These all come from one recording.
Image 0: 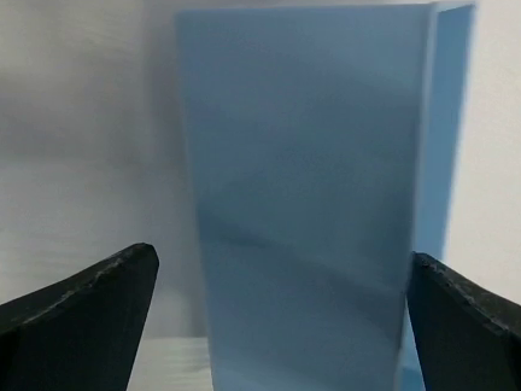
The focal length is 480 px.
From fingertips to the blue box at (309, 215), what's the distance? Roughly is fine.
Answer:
21 mm.
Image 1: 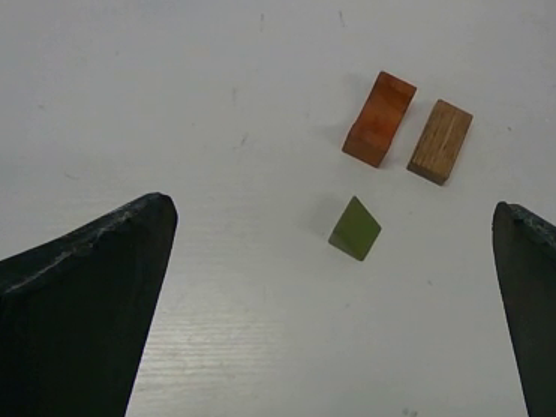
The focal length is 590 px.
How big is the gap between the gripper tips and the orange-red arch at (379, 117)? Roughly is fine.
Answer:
285 mm.
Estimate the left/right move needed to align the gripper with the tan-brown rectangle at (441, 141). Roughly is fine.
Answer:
Right by 69 mm.
